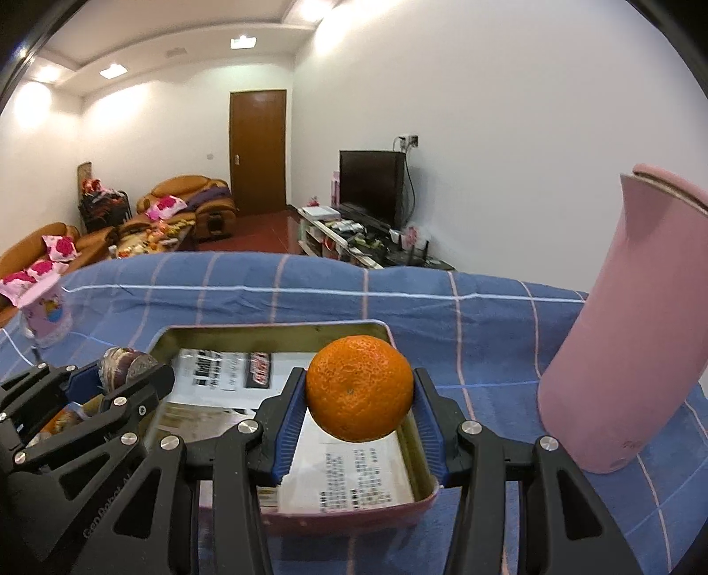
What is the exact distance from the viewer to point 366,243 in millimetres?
1442

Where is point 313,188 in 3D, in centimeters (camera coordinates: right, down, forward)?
(-50.8, -137.9, 300.6)

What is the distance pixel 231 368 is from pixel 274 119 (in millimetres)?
4411

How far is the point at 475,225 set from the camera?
3.699 feet

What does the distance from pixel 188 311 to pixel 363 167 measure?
1634 millimetres

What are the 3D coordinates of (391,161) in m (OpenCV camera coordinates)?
(0.193, -0.788, 1.342)

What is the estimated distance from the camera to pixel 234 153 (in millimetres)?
3331

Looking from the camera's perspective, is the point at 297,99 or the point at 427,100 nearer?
the point at 427,100

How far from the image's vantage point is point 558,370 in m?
0.180

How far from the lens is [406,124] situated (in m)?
1.349

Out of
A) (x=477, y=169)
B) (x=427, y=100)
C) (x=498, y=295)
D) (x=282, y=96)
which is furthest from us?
(x=282, y=96)

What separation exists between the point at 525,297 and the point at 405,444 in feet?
0.641

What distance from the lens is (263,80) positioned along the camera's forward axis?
2917 mm

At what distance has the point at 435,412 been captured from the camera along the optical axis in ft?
0.275

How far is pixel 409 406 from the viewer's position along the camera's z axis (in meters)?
0.103

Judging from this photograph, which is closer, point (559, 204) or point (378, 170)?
point (559, 204)

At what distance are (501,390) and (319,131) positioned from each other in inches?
123.42
